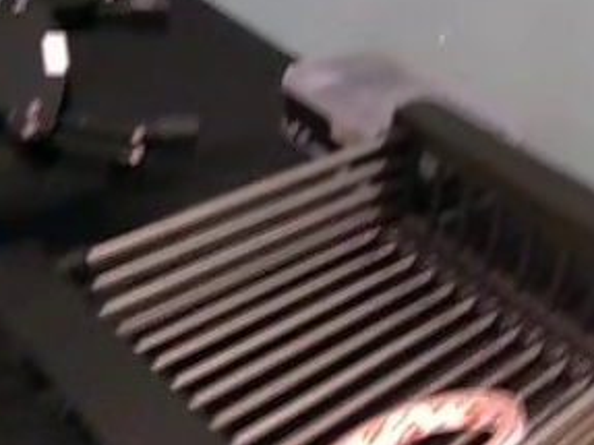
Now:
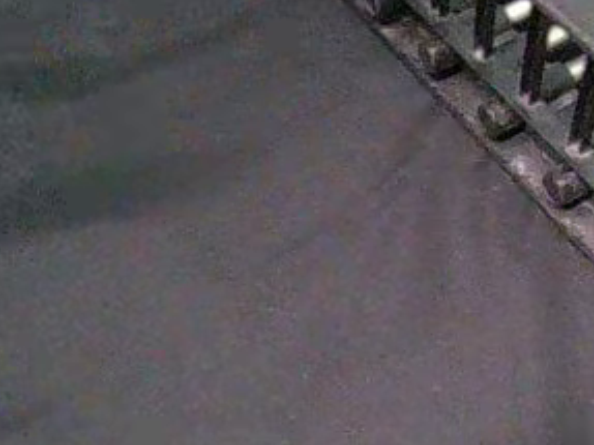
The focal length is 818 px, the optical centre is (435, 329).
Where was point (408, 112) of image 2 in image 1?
out of view
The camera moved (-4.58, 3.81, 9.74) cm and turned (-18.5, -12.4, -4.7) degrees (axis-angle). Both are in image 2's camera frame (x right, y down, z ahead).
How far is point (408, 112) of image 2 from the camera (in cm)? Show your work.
Match in image 1: out of view, so can't triangulate
Depth by eye: about 26.6 cm
